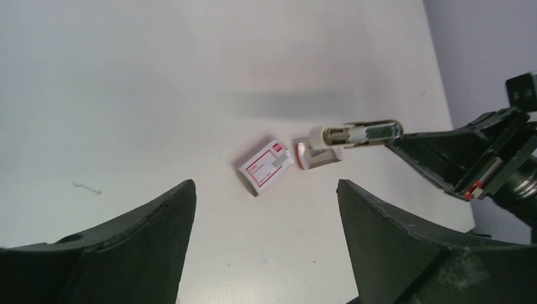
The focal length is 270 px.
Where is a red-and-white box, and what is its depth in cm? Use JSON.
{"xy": [263, 168], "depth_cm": 31.2}
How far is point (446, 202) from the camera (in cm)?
58.3
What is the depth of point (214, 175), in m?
0.296
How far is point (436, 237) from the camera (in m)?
0.071
